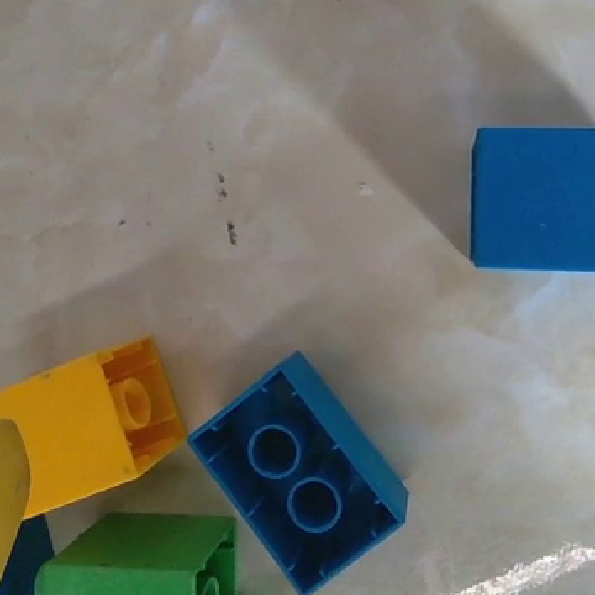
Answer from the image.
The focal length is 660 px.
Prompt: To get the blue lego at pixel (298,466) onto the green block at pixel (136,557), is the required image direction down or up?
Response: Down

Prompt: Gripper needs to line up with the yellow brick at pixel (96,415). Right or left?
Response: Left

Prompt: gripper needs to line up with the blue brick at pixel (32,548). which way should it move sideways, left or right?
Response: Left

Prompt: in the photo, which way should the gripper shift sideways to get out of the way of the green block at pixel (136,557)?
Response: Right

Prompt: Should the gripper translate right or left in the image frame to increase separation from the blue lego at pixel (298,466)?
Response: Right

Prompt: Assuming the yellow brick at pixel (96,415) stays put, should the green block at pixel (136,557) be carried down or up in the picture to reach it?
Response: Up

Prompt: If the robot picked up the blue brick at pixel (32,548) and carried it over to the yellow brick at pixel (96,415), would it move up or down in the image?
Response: Up

